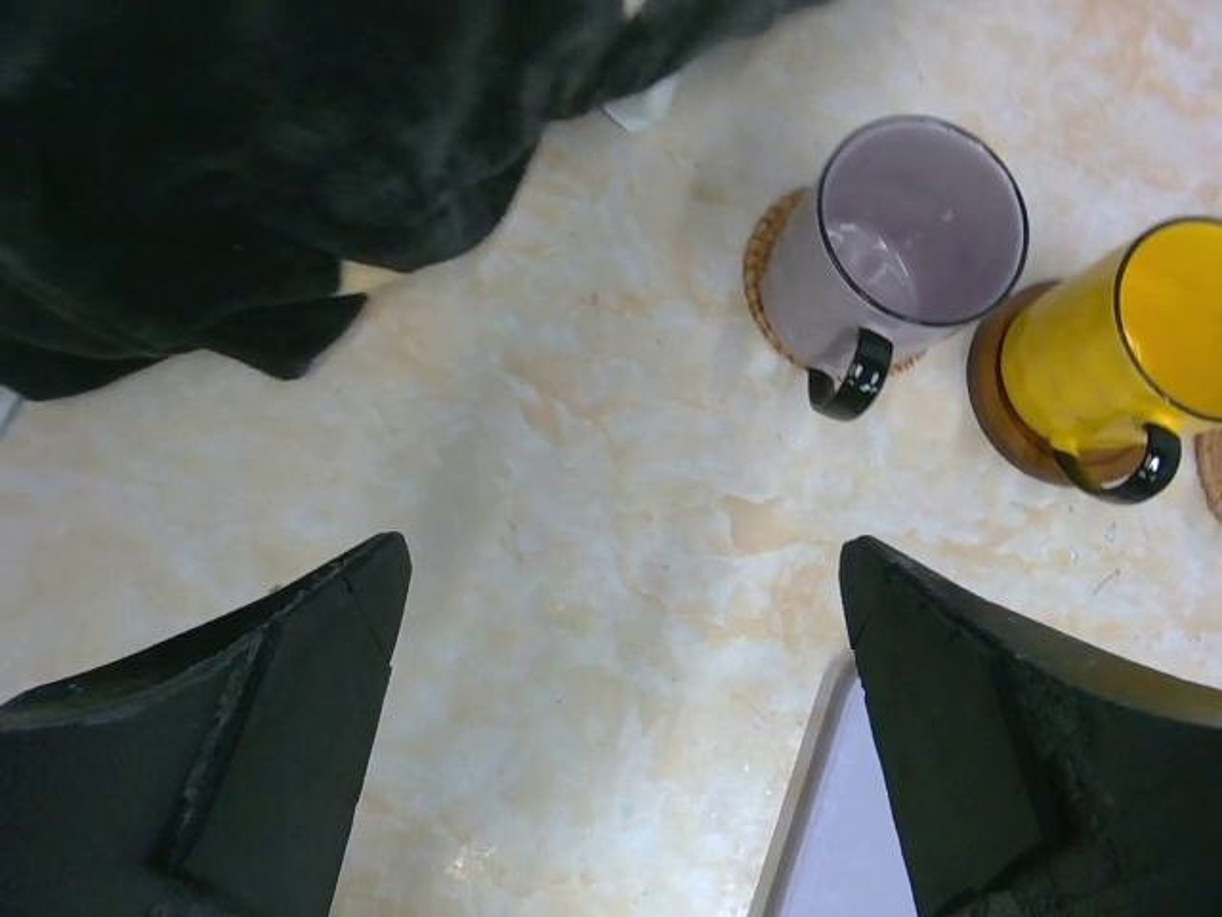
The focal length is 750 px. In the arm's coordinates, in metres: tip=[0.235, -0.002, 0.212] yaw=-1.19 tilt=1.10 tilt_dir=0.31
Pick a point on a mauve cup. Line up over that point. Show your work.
Mauve cup: pixel (902, 249)
Spot straight below the gripper: (568, 598)
Error right in the image ≈ 0.161 m
Error up in the image ≈ 0.169 m
Image right, in the arm's axes = (cos(yaw), sin(yaw)) = (cos(-1.19), sin(-1.19)) = (0.372, -0.928)
Image up, in the arm's axes = (-sin(yaw), cos(yaw)) = (0.928, 0.372)
Move = error right * image right + error up * image up = 0.161 * (0.372, -0.928) + 0.169 * (0.928, 0.372) = (0.217, -0.087) m
Target = tip + move = (0.235, -0.002) + (0.217, -0.087) = (0.452, -0.089) m
Distance to move = sqrt(0.217^2 + (-0.087)^2) = 0.234 m
Lined up already (within 0.02 m)? 0.234 >= 0.02, so no
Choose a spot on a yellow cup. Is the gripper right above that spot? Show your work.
Yellow cup: pixel (1114, 358)
Spot straight below the gripper: (568, 598)
Error right in the image ≈ 0.215 m
Error up in the image ≈ 0.093 m
Image right, in the arm's axes = (cos(yaw), sin(yaw)) = (cos(-1.19), sin(-1.19)) = (0.372, -0.928)
Image up, in the arm's axes = (-sin(yaw), cos(yaw)) = (0.928, 0.372)
Move = error right * image right + error up * image up = 0.215 * (0.372, -0.928) + 0.093 * (0.928, 0.372) = (0.166, -0.165) m
Target = tip + move = (0.235, -0.002) + (0.166, -0.165) = (0.401, -0.167) m
Distance to move = sqrt(0.166^2 + (-0.165)^2) = 0.234 m
Lined up (within 0.02 m)? 0.234 >= 0.02, so no
